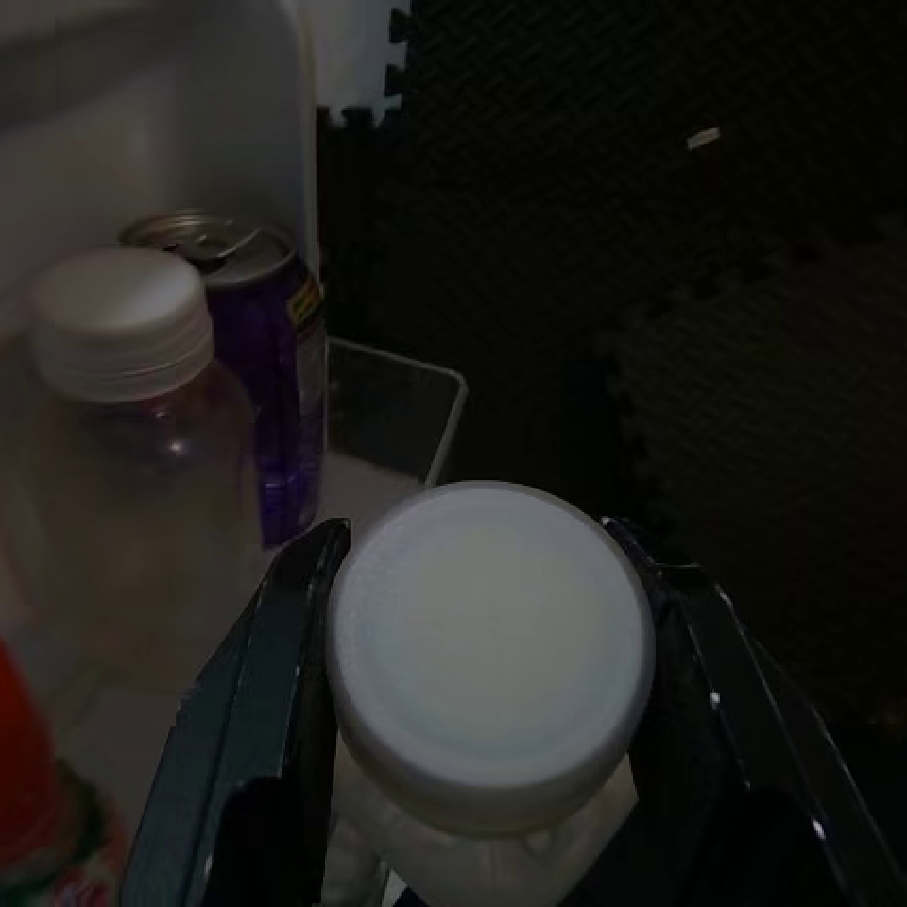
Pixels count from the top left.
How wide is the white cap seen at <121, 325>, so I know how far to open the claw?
About 45 millimeters.
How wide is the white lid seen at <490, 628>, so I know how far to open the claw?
About 34 millimeters.
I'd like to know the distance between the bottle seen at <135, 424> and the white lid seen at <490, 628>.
Straight line: 159 millimeters.
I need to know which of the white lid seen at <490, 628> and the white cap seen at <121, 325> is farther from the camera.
The white cap is deeper.
